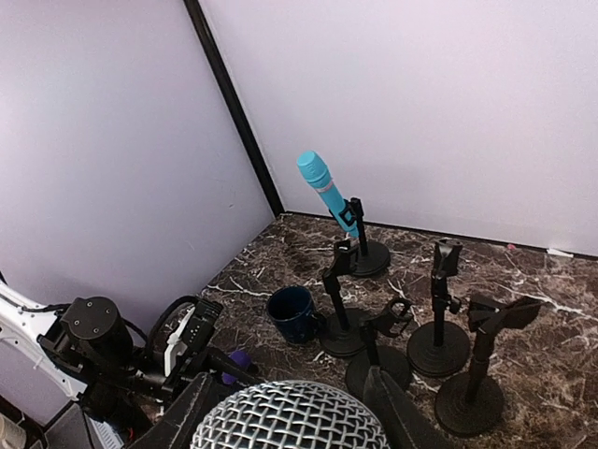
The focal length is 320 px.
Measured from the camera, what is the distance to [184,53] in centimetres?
77.1

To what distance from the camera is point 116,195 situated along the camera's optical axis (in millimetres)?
695

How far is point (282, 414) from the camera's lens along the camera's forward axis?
6.5 cm

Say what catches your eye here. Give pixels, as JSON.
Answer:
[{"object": "dark blue mug", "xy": [292, 311]}]

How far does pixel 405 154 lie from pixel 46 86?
0.83 m

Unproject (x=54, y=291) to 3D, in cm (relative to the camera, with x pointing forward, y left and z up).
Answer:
(59.2, 54.5, -15.2)

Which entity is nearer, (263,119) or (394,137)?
(394,137)

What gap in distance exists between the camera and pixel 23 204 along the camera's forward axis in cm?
52.5

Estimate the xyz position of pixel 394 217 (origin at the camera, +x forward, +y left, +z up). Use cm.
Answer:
(81.3, -27.4, 2.1)

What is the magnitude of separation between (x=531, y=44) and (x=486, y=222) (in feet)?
1.32

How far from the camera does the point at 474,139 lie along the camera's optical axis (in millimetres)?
556

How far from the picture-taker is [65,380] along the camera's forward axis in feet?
1.38

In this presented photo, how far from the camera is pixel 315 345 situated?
0.59 metres

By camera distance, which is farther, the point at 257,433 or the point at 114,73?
the point at 114,73

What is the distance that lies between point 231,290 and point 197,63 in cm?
64.0

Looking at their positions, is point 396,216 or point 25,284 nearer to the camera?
point 25,284

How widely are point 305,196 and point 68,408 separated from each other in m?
0.93

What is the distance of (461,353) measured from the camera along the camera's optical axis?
1.460ft
